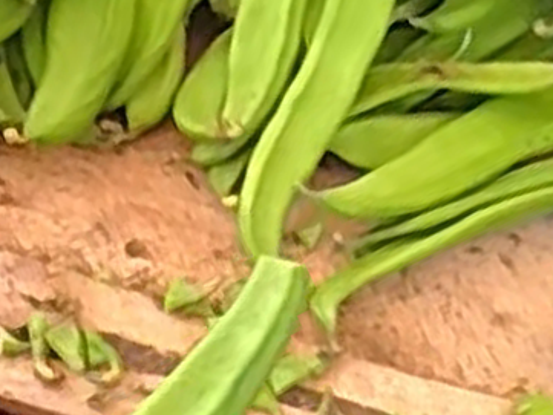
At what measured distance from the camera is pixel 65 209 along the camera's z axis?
0.53m

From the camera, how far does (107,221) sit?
52.8cm

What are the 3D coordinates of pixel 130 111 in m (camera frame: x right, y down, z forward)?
(-0.073, -0.048, 0.555)

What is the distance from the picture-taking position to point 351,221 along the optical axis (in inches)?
20.69

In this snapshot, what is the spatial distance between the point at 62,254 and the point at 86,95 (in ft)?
0.26

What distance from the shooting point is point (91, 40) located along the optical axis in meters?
0.55

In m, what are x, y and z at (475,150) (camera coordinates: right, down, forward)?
(0.096, -0.028, 0.556)

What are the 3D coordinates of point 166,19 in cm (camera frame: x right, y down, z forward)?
(-5.6, -9.6, 56.3)

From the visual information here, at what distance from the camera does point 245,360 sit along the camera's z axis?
0.31 m

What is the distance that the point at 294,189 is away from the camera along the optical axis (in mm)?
526

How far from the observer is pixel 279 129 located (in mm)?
540

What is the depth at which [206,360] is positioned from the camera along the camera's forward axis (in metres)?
0.32

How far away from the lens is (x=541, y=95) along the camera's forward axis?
58.1cm
